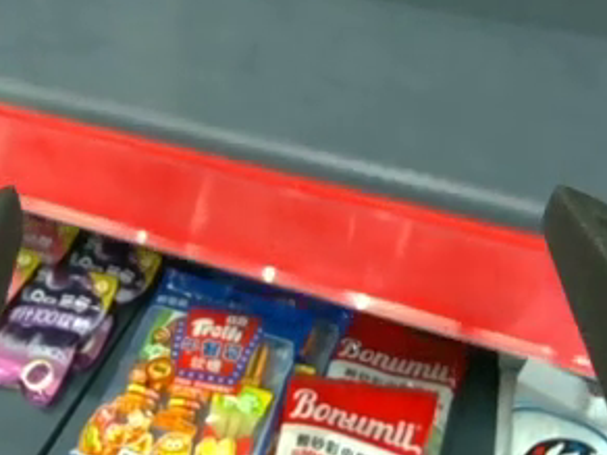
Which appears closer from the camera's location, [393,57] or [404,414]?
[393,57]

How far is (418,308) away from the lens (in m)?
0.238

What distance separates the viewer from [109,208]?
0.257 meters

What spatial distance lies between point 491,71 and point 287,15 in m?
0.097

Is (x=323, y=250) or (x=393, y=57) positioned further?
(x=393, y=57)

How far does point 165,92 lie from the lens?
0.264m

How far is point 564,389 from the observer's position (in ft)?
2.011

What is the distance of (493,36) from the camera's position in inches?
12.83

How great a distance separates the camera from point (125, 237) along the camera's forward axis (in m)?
0.259

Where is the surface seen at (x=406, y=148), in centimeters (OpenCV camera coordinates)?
(3.5, -2.8, 24.9)

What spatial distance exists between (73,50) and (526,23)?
0.690 ft

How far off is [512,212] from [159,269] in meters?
0.571

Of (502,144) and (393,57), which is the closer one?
(502,144)

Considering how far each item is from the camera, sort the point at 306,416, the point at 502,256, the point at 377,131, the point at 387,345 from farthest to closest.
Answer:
1. the point at 387,345
2. the point at 306,416
3. the point at 377,131
4. the point at 502,256

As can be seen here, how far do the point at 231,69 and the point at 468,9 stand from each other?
0.133m

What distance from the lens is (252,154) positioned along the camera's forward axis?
24.1cm

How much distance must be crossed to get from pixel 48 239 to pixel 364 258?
622mm

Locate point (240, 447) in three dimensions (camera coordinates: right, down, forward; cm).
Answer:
(-5.5, 18.6, 57.4)

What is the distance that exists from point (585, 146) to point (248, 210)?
0.408 ft

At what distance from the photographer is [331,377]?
2.082 ft

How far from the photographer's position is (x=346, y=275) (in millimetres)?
241

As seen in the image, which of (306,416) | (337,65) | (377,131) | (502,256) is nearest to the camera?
(502,256)

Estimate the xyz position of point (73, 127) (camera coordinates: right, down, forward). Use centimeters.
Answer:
(-8.8, -3.8, 25.3)
